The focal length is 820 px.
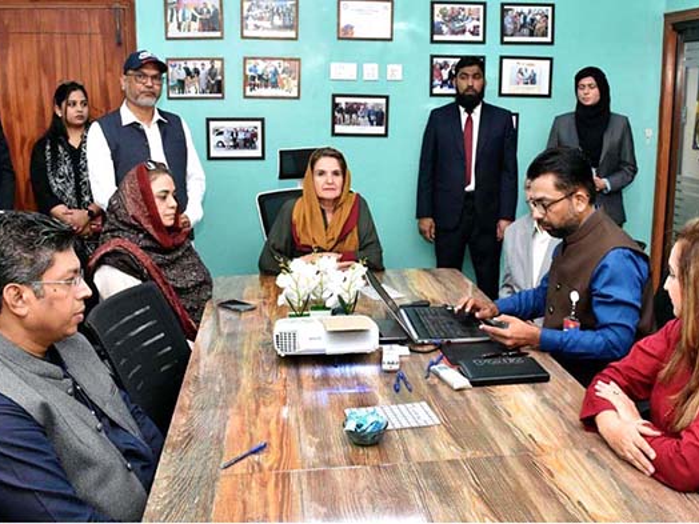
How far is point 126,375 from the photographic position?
2247 mm

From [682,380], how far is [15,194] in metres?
4.37

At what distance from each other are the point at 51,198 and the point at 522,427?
355 centimetres

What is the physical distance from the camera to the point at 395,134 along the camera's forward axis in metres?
5.41

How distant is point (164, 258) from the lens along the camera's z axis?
3249 millimetres

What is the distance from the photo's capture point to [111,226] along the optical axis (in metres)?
3.26

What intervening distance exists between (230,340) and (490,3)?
356cm

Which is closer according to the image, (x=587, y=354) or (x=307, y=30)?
(x=587, y=354)

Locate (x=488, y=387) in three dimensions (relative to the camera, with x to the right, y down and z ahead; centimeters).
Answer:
(36, 33, 212)

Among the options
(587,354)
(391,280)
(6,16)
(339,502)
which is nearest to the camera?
(339,502)

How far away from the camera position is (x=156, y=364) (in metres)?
2.46

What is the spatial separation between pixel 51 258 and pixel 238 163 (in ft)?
12.1

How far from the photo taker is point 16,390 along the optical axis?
1.53m

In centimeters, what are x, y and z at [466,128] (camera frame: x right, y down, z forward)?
(73, -83, 510)

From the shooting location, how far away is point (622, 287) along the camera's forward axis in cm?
236

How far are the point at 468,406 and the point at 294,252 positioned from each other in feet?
6.07

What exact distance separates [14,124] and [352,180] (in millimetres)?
2170

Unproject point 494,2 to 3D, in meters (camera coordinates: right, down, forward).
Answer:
(0.94, -1.69, 5.30)

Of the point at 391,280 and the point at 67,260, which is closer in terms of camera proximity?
the point at 67,260

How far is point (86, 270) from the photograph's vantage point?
2926mm

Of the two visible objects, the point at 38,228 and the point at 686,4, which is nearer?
the point at 38,228

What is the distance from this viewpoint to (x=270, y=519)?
4.78 ft

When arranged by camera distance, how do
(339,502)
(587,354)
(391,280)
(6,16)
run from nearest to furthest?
1. (339,502)
2. (587,354)
3. (391,280)
4. (6,16)
